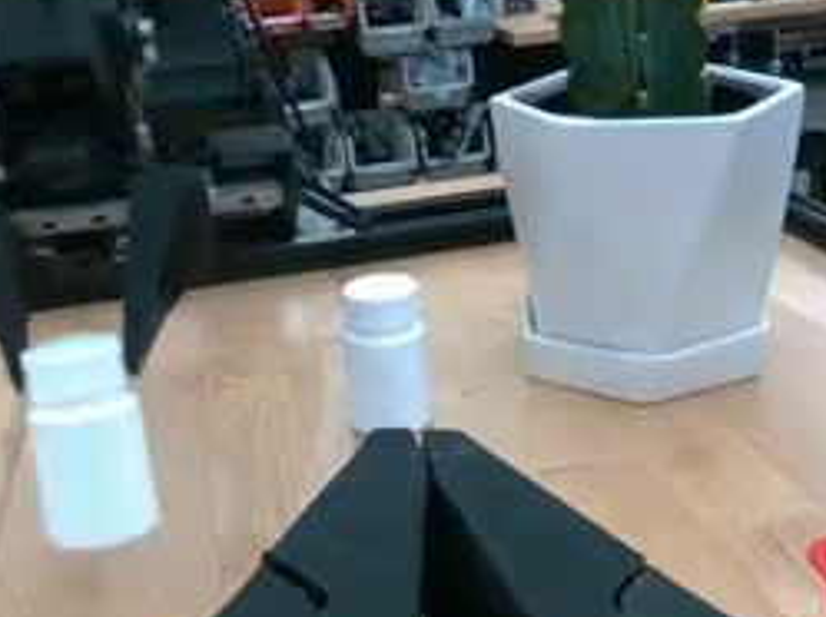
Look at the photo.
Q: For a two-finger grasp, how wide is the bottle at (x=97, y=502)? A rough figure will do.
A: 4 cm
